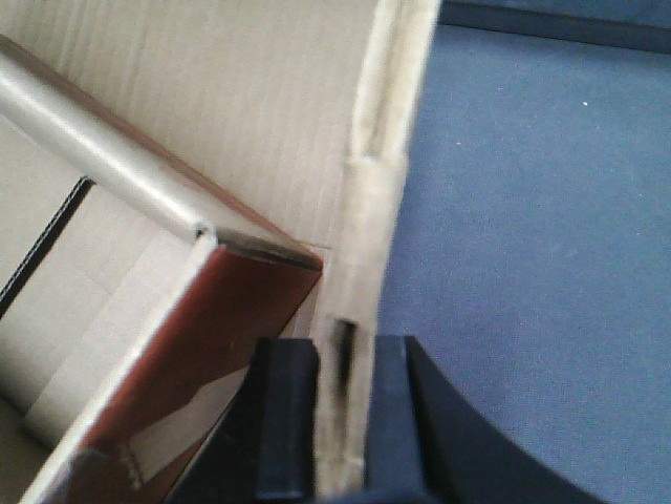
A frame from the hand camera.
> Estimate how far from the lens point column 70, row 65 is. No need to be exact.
around 28 cm
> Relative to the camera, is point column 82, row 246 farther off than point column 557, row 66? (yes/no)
no
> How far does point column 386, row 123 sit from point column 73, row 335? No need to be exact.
around 23 cm
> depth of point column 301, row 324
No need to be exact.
around 23 cm
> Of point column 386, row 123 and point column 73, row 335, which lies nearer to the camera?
point column 386, row 123
